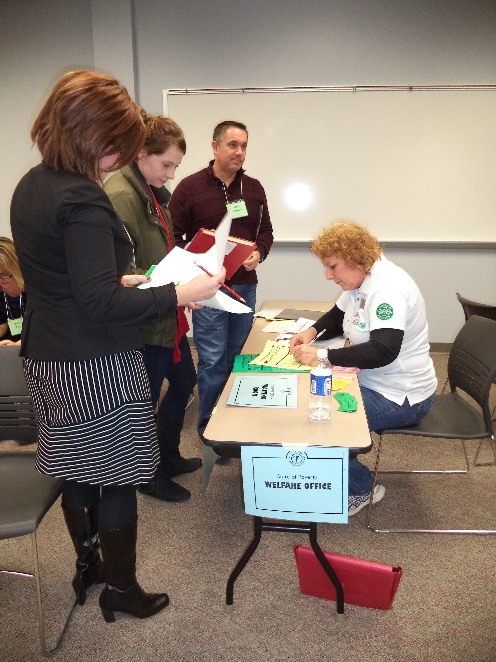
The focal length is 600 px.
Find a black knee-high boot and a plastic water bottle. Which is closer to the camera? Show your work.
Black knee-high boot: at (85, 548), depth ≈ 181.8 cm
Plastic water bottle: at (321, 388), depth ≈ 163.3 cm
Compare the depths: 163.3 < 181.8
Answer: plastic water bottle
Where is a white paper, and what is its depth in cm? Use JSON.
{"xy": [188, 271], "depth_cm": 162.8}
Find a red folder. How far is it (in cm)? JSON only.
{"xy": [350, 578], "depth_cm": 179.4}
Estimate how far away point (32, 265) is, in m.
1.432
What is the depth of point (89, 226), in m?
1.357
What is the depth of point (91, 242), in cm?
135.8
